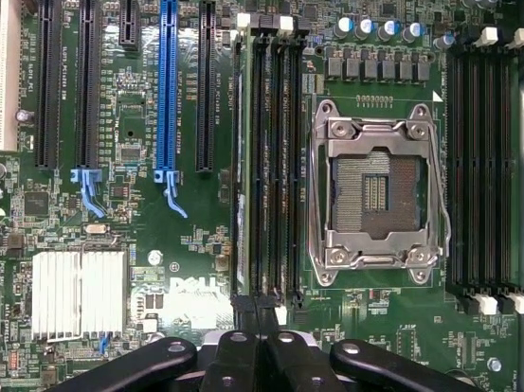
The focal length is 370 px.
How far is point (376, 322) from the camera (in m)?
0.210
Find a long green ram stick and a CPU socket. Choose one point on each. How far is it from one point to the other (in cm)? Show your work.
Long green ram stick: pixel (239, 166), depth ~ 20.2 cm
CPU socket: pixel (378, 194), depth ~ 20.9 cm
Gap across the image ~ 8.0 cm
Depth gap = 20.9 - 20.2 = 0.7 cm
Total distance = sqrt(gap across the image**2 + depth gap**2) = sqrt(8.0**2 + 0.7**2) = 8.0 cm
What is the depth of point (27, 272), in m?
0.193
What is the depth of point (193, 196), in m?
0.202
